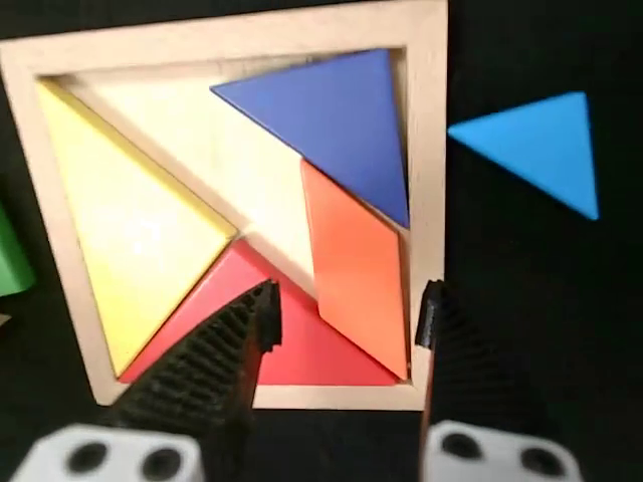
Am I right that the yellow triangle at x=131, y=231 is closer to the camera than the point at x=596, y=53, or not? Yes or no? No
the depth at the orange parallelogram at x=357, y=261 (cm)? About 13.8 cm
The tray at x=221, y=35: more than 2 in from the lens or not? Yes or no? Yes
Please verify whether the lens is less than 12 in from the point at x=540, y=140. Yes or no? Yes
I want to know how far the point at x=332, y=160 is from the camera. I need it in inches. About 4.9 in
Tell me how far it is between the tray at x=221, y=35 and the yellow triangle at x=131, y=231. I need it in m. About 0.066 m
